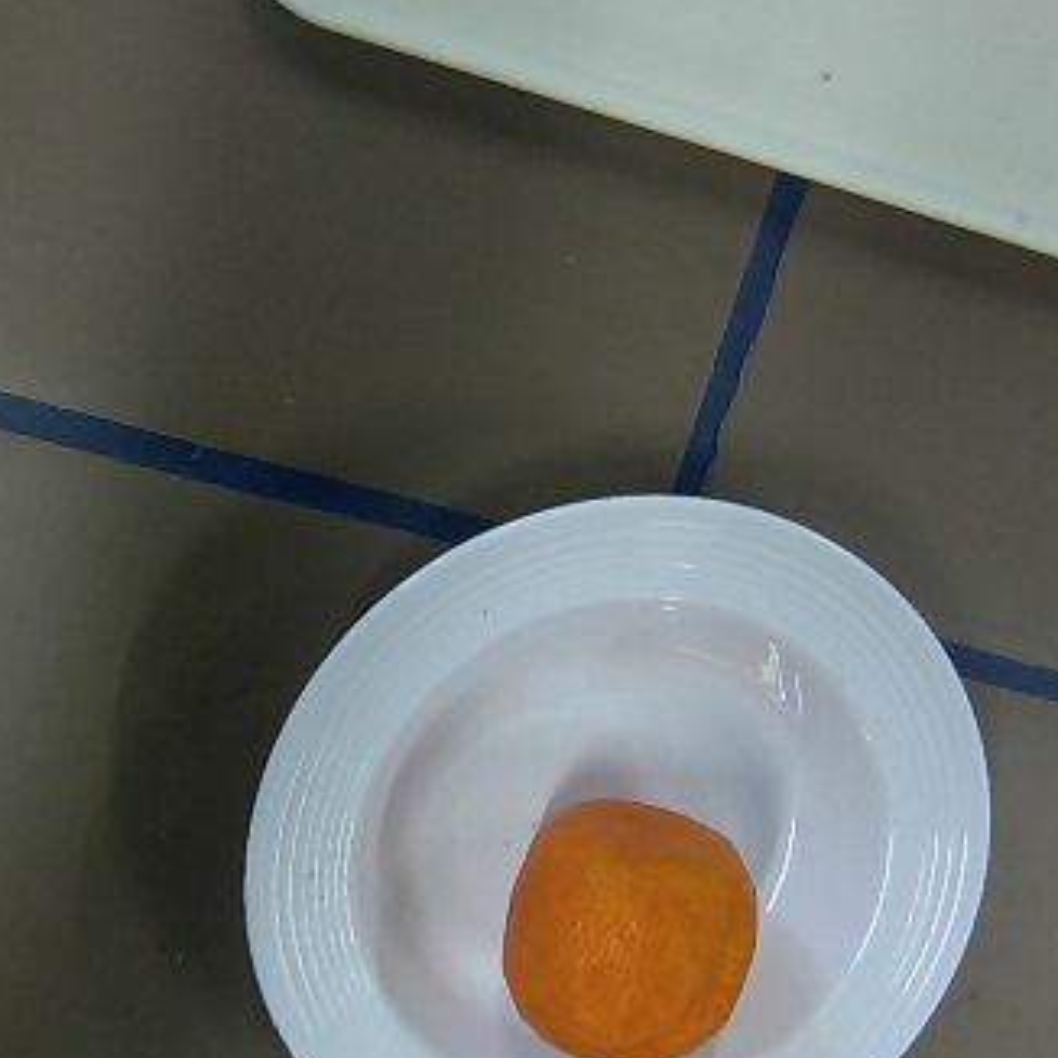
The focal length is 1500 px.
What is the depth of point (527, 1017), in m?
0.426
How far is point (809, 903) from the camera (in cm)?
47.2
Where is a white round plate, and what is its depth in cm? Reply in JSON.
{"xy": [699, 660], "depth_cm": 44.0}
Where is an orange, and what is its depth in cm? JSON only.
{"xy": [627, 946], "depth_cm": 40.4}
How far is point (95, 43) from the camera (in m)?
0.387
